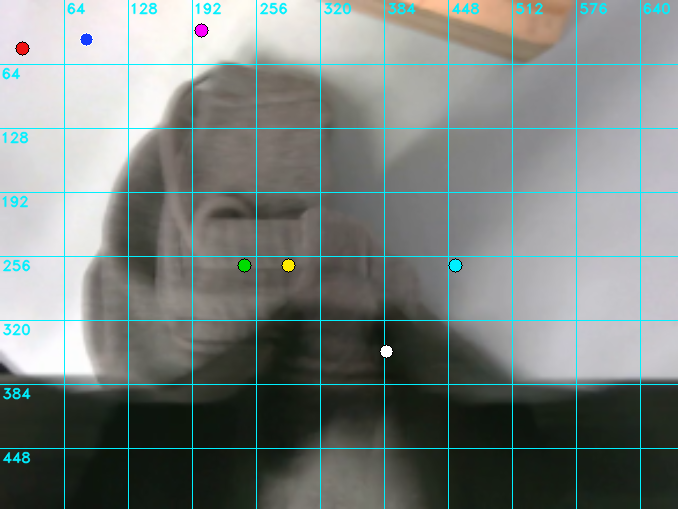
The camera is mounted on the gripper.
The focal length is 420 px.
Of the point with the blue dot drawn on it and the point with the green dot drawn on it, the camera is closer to the point with the green dot drawn on it.
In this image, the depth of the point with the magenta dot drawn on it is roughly 21cm.
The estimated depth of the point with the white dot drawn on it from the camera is 12cm.
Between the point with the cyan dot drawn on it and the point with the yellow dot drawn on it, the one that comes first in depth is the point with the yellow dot drawn on it.
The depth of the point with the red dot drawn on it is 24cm.
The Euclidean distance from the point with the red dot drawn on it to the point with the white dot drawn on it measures 27cm.
